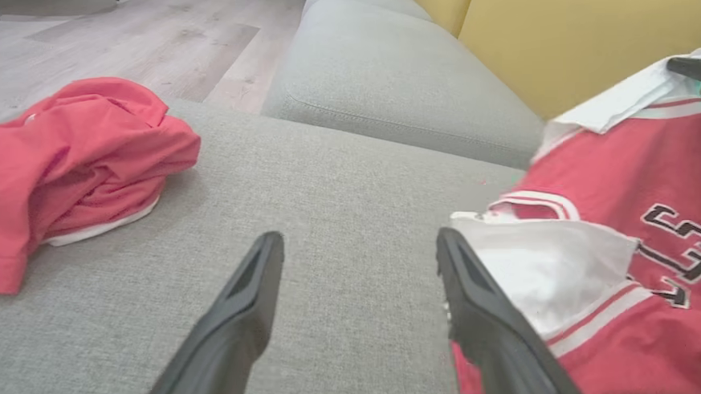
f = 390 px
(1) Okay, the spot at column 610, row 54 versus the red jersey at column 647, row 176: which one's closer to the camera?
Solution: the red jersey at column 647, row 176
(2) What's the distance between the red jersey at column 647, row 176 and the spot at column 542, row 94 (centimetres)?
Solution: approximately 67.5 cm
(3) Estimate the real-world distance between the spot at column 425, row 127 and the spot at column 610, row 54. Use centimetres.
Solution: approximately 39.6 cm
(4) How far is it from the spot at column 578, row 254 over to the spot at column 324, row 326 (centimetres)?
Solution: approximately 17.4 cm
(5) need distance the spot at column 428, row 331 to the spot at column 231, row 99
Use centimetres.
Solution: approximately 128.9 cm
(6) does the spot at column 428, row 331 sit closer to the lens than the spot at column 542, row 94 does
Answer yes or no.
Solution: yes
